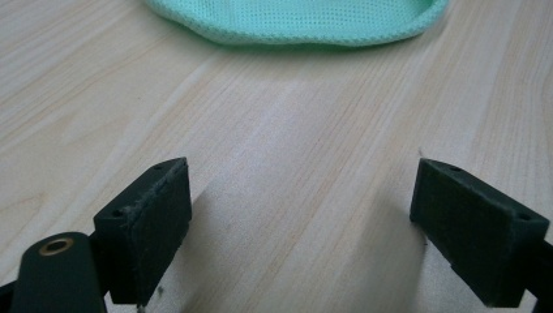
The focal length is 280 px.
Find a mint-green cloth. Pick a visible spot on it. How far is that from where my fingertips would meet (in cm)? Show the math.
Where the fingertips would meet: at (302, 172), depth ~ 11.2 cm
Mint-green cloth: at (352, 22), depth ~ 14.7 cm
Ahead = object depth - fingertip depth = 14.7 - 11.2 = 3.5 cm
Right of the fingertips ~ 3.0 cm
Down from the fingertips ~ -7.6 cm
Total distance = sqrt(ahead**2 + right**2 + down**2) = sqrt(3.5**2 + 3.0**2 + (-7.6)**2) = 8.9 cm
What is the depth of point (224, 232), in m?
0.099
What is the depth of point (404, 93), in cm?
12.9
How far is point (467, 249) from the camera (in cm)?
6.9
